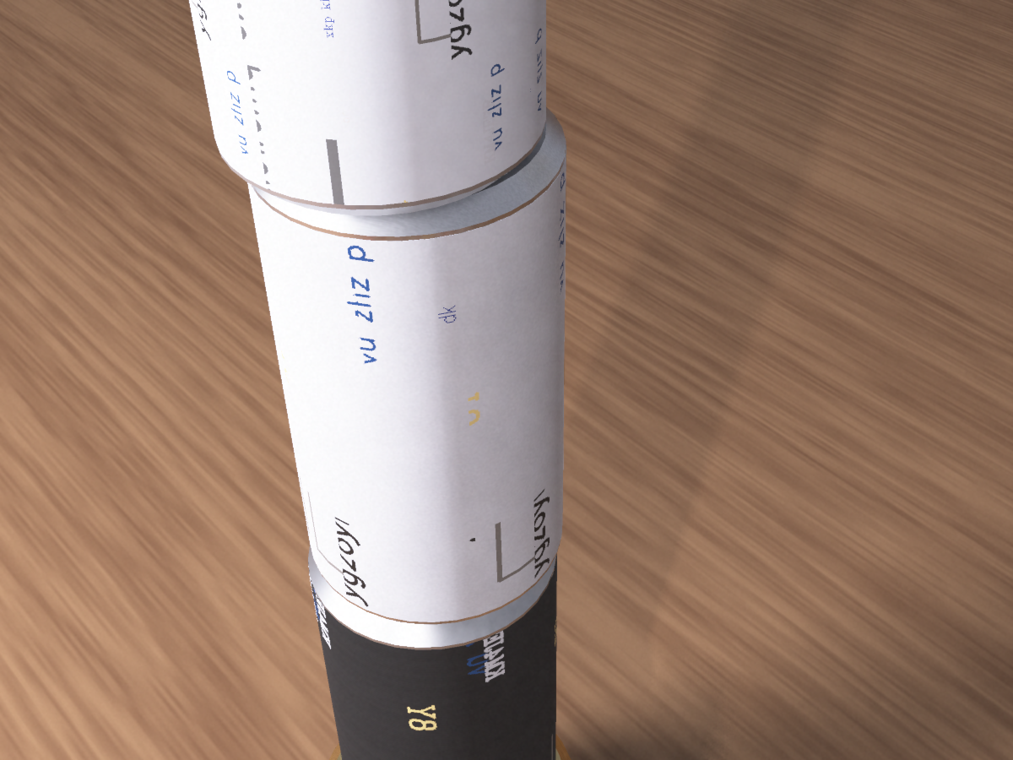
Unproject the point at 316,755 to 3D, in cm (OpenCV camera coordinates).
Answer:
(-7.5, 14.8, 52.4)

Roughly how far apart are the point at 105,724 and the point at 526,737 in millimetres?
239

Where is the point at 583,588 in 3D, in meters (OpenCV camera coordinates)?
(0.034, 0.092, 0.586)

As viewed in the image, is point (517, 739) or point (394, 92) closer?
point (394, 92)

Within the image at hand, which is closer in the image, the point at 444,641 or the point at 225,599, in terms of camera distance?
the point at 444,641

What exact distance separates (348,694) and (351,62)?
0.193 metres

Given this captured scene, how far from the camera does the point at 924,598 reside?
577 mm

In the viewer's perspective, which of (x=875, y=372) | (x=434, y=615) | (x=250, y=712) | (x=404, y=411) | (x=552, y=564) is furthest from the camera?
(x=875, y=372)

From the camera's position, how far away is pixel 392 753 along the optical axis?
36.2 centimetres

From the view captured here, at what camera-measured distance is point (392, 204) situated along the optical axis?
242mm

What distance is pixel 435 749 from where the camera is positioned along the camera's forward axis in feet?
1.171

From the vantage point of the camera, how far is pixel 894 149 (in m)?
0.858

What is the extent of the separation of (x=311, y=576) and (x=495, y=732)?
66 mm

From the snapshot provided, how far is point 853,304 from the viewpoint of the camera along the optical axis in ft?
2.414

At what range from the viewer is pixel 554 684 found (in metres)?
0.381

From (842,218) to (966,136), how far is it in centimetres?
13.5

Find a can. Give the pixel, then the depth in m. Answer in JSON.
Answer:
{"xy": [427, 388], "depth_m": 0.274}

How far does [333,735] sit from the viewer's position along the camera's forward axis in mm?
530
